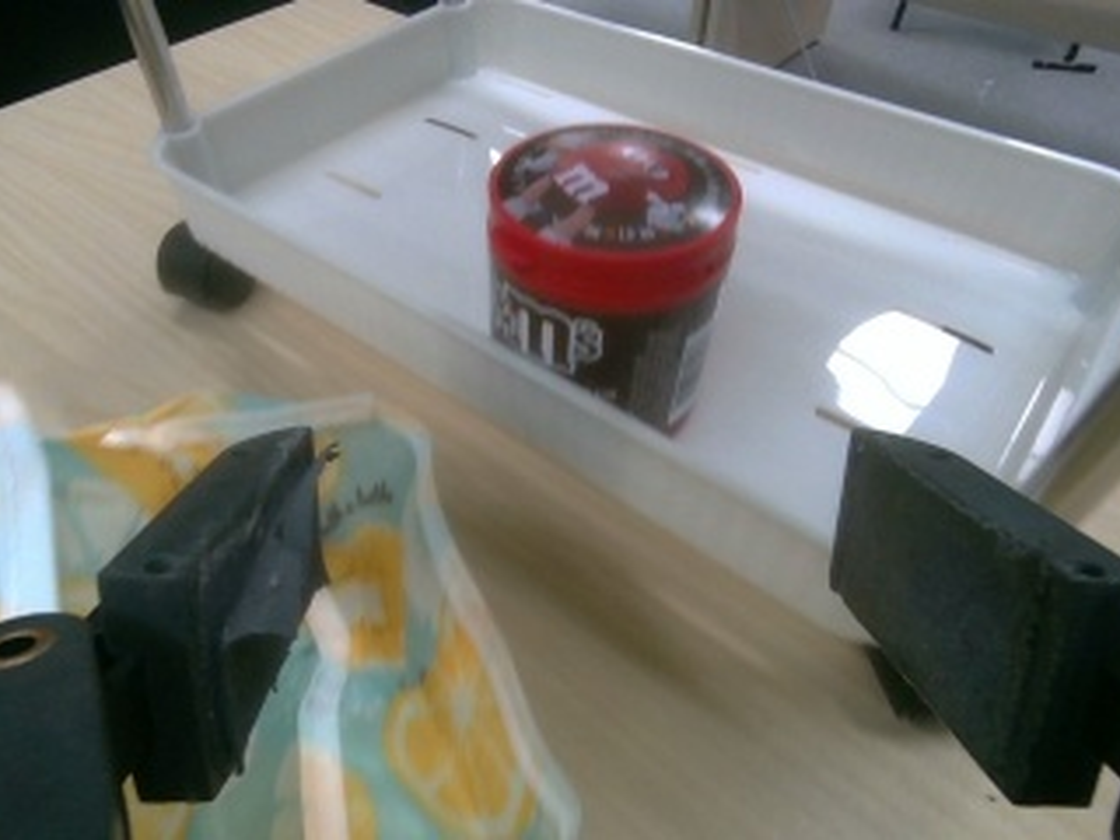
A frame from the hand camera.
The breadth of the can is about 6 centimeters.
